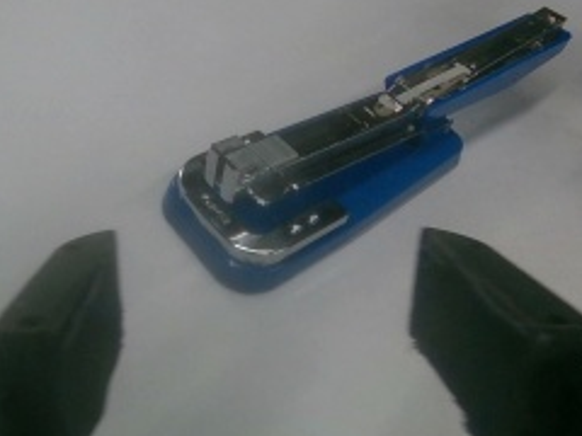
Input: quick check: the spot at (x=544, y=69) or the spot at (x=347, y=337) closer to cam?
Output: the spot at (x=347, y=337)
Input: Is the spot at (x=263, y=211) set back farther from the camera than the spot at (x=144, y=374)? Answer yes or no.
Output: yes
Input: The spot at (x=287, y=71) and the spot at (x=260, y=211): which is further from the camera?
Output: the spot at (x=287, y=71)
